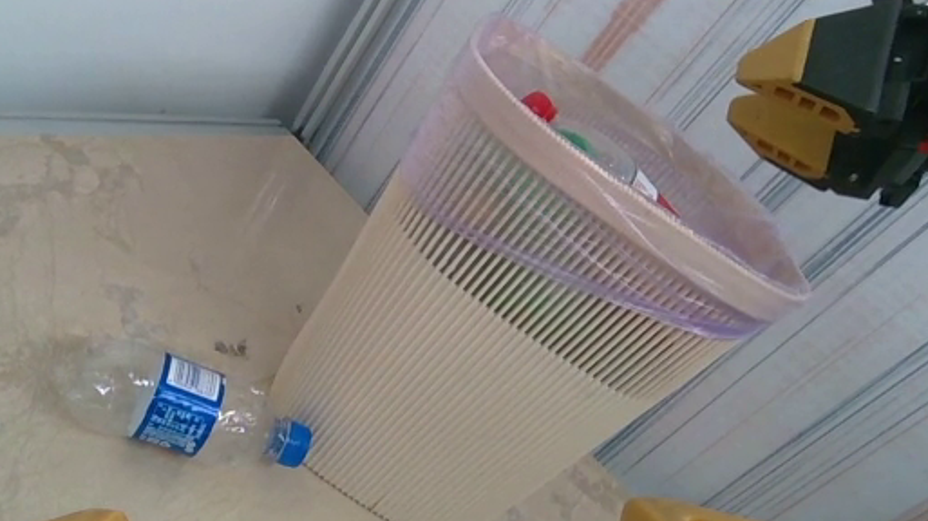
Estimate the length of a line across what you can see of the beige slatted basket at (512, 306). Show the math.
Real size ~ 20.4 cm
Edges: (370, 216), (648, 407)
Apparent size = sqrt((648 - 370)**2 + (407 - 216)**2) = 337 px
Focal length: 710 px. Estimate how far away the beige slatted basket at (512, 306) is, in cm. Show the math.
Depth = focal length * real size / apparent size = 710 * 20.4 / 337 = 43.0 cm
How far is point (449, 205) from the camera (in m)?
0.39
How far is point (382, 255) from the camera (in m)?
0.43
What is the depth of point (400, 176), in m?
0.41
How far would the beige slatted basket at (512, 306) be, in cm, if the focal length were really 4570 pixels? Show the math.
Depth = focal length * real size / apparent size = 4570 * 20.4 / 337 = 276.6 cm
